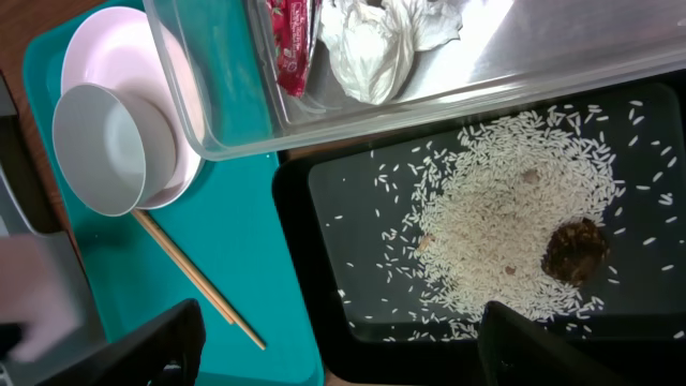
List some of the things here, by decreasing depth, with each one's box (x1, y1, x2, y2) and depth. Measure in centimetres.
- white cup: [53, 84, 176, 217], 36.4 cm
- teal tray: [24, 0, 324, 386], 34.0 cm
- pink plate: [61, 6, 203, 209], 33.0 cm
- black tray: [273, 73, 686, 384], 29.3 cm
- white rice pile: [404, 110, 622, 322], 24.5 cm
- clear plastic container: [144, 0, 686, 160], 23.7 cm
- red snack wrapper: [268, 0, 316, 98], 23.4 cm
- brown round object: [541, 219, 610, 286], 21.3 cm
- crumpled white tissue: [319, 0, 461, 105], 20.0 cm

